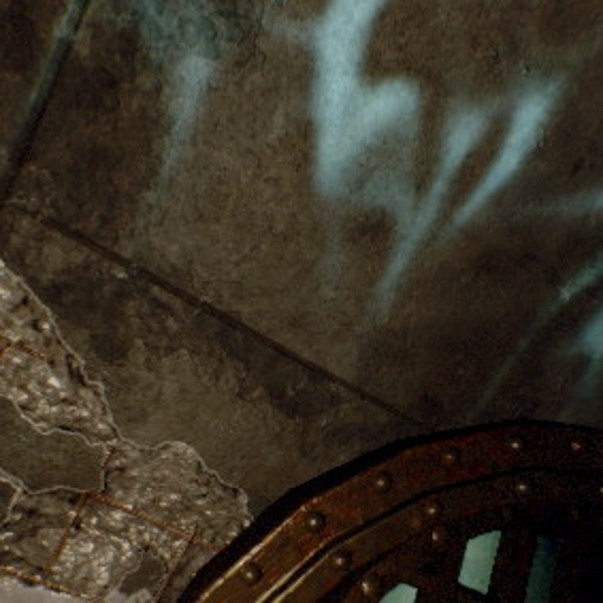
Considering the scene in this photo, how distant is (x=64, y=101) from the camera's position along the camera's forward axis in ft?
6.67

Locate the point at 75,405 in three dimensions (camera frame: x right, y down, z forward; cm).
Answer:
(-69, 34, 216)

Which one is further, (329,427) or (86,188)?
(329,427)

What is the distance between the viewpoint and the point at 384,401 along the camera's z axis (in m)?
2.31

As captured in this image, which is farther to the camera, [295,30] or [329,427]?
[329,427]

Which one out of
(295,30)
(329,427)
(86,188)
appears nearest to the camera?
(295,30)

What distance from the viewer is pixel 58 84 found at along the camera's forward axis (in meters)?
2.02

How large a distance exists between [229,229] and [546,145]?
0.95m

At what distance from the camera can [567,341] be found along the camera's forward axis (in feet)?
7.48

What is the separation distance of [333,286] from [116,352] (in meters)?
0.70

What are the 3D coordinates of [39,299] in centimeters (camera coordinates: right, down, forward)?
(-76, 2, 212)

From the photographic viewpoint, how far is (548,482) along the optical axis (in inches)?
88.5

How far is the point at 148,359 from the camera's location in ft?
7.16

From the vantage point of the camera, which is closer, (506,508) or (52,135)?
(52,135)

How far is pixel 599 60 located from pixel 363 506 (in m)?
1.44

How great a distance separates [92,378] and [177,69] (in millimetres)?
911

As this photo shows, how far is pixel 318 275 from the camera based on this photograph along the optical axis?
2193mm

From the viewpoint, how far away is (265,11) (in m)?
1.93

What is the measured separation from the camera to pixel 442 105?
78.3 inches

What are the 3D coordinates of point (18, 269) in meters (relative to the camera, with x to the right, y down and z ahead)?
(-0.80, -0.07, 2.11)

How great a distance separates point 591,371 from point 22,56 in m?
1.95

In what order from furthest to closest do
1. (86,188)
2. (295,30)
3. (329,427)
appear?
(329,427) → (86,188) → (295,30)

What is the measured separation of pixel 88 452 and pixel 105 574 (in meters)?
0.41
